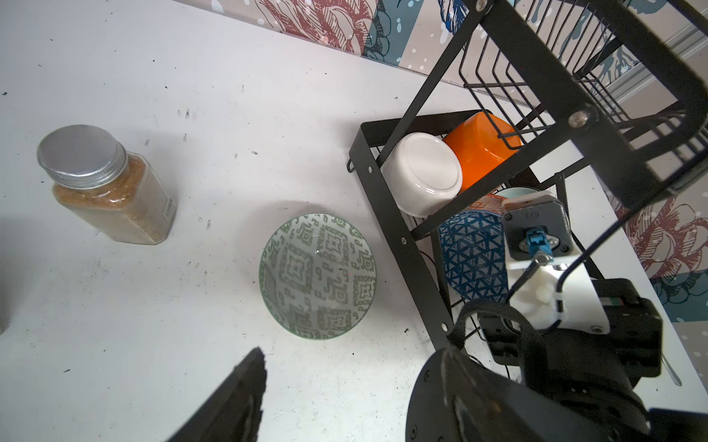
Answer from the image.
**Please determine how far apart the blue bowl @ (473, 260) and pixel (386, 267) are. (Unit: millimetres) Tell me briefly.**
Straight-line distance, the blue bowl @ (473, 260) to pixel (386, 267): 107 millimetres.

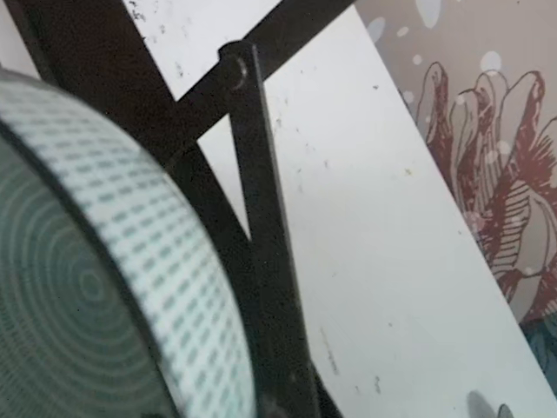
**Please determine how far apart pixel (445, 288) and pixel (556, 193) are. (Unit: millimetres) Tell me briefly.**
Straight-line distance, pixel (445, 288) to pixel (556, 193): 165 millimetres.

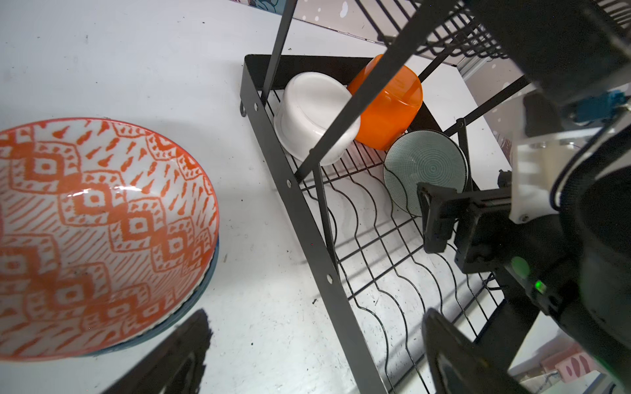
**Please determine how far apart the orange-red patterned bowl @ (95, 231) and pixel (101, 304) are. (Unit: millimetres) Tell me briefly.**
Straight-line distance, the orange-red patterned bowl @ (95, 231) to pixel (101, 304): 46 millimetres.

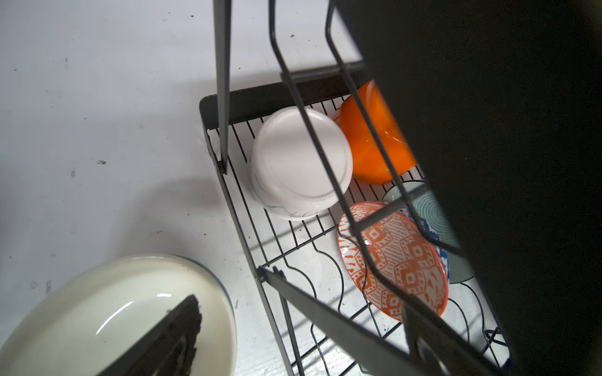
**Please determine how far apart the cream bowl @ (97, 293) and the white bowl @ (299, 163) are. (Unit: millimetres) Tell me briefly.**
Straight-line distance, the cream bowl @ (97, 293) to the white bowl @ (299, 163): 165 millimetres.

